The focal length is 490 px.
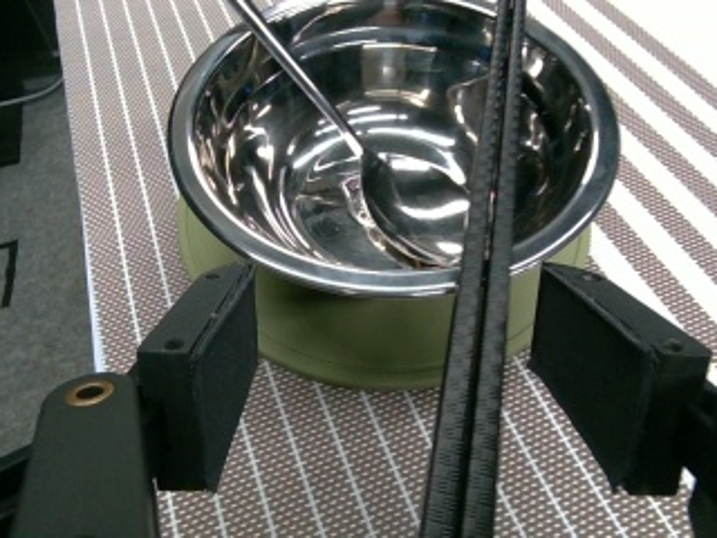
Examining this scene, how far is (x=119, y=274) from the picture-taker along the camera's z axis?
18.1cm

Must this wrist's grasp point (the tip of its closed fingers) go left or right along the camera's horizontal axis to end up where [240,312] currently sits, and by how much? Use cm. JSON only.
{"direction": "left", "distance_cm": 2.9}

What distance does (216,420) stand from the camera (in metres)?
0.074

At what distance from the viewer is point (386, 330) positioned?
0.159 metres

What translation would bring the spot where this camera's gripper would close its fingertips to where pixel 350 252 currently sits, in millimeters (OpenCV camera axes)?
(-11, -14, 65)

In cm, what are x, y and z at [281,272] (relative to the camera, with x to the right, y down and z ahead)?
(-1.9, 0.1, 12.0)

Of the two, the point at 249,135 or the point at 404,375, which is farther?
the point at 249,135

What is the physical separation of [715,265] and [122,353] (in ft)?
0.707

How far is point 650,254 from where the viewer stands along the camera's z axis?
182 mm

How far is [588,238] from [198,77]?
15.1 cm

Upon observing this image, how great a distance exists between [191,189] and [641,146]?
0.621 feet

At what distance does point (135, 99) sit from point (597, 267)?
0.718ft

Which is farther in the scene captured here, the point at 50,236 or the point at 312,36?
the point at 50,236

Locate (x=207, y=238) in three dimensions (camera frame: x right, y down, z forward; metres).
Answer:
(-0.056, -0.011, 0.181)

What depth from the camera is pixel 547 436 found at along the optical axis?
0.147 m

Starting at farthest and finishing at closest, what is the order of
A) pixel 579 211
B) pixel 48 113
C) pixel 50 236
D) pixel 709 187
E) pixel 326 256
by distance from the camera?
pixel 48 113
pixel 50 236
pixel 709 187
pixel 326 256
pixel 579 211

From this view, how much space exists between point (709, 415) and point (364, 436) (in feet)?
0.331

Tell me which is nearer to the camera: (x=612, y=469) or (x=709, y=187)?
(x=612, y=469)

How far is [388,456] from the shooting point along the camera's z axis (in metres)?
0.146

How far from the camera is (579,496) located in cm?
13.8

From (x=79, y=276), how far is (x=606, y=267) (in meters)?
1.026

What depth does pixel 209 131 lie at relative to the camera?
15.8cm

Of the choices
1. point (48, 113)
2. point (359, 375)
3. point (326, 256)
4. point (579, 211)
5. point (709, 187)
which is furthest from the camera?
point (48, 113)

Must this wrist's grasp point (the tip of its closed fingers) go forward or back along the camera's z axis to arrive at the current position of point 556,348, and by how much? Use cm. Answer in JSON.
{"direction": "back", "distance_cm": 2.5}

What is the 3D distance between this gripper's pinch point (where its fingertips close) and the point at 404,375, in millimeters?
48

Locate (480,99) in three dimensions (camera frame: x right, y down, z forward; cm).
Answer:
(4.8, -6.7, 19.1)

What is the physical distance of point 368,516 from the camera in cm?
13.7
